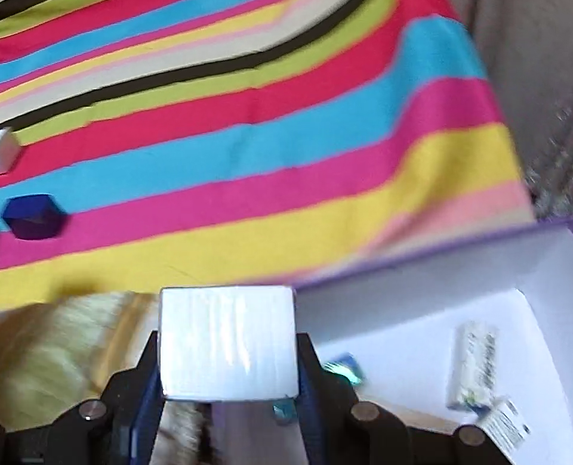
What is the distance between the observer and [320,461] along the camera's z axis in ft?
0.223

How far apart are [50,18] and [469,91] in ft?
2.262

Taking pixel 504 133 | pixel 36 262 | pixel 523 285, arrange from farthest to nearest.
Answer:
pixel 523 285, pixel 504 133, pixel 36 262

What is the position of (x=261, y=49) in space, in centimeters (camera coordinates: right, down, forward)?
(-2.3, -22.1, 40.5)

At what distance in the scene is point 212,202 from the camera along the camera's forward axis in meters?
0.257

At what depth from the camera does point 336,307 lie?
24.4 centimetres

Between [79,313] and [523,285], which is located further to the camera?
[523,285]

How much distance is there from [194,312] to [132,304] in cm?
11.2

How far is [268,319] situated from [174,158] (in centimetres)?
22.7

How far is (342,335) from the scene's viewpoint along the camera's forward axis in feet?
0.946

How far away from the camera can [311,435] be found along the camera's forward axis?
78mm

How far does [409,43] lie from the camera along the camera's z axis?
262 millimetres

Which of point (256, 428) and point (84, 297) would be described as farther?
point (256, 428)

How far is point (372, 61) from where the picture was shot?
30.8cm

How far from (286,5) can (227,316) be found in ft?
1.626

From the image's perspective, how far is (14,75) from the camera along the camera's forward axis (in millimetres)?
470

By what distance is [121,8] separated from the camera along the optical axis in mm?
513

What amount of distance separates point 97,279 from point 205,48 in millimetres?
340

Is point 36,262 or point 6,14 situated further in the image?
point 6,14

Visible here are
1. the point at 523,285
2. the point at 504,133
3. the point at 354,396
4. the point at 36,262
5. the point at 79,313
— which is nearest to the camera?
the point at 354,396

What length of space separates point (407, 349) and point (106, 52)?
555mm

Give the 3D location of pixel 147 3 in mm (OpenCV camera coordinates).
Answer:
(-224, -403, 516)

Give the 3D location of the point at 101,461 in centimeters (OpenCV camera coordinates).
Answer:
(-3.6, 4.8, 5.8)
